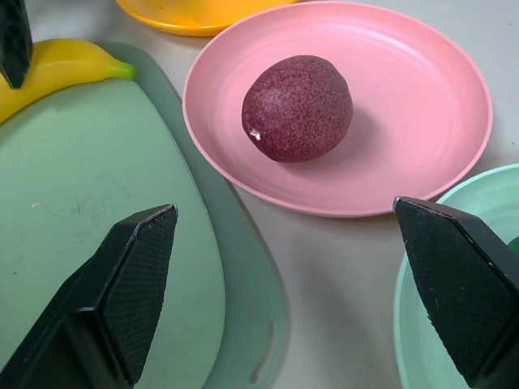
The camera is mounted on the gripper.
**If a fog effect that thickens with distance were added to this image, which of the banana or the fruit at column 298, row 105 would stay more clearly visible?**
the fruit

**Suppose a bug flipped the camera feed horizontally. Would the fruit at column 298, row 105 then show up to the left or right of the banana?**
left

**Would you need to subtract from the banana's x-coordinate to reach the centre's x?**
no

**Adding atmospheric haze in post, where far objects fade toward gray, which of the banana or the fruit at column 298, row 105 would keep more of its original color?**
the fruit

